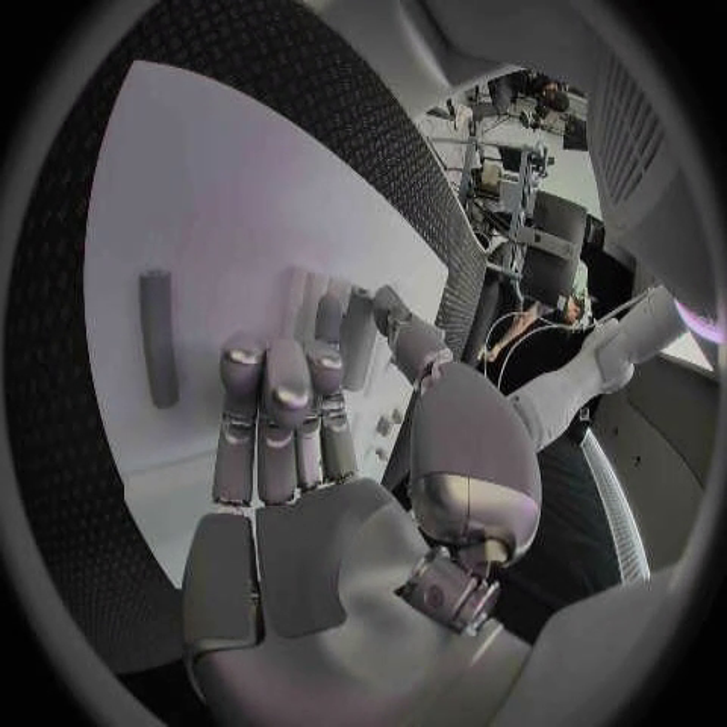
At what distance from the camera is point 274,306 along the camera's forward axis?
4.61 inches

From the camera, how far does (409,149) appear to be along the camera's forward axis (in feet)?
0.505

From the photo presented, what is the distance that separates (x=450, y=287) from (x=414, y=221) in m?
0.187

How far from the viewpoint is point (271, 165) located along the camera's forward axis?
84 mm

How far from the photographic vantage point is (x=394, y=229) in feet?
0.574

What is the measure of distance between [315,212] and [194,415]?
4.94 inches

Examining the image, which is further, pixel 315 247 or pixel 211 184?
pixel 315 247

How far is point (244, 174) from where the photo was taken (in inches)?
3.01

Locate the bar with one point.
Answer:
(158,338)

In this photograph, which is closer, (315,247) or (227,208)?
(227,208)

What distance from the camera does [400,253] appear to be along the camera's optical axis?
194 millimetres

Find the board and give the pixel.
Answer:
[229,199]

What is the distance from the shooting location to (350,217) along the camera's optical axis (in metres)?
0.135

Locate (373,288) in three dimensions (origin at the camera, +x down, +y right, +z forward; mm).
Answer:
(-54, 14, 180)

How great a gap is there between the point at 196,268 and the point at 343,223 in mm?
98

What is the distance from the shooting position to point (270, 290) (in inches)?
4.37

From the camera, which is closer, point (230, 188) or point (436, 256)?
point (230, 188)

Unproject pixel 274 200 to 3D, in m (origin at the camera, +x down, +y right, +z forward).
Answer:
(-0.072, -0.046, 0.093)

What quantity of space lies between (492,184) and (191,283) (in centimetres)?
144.5
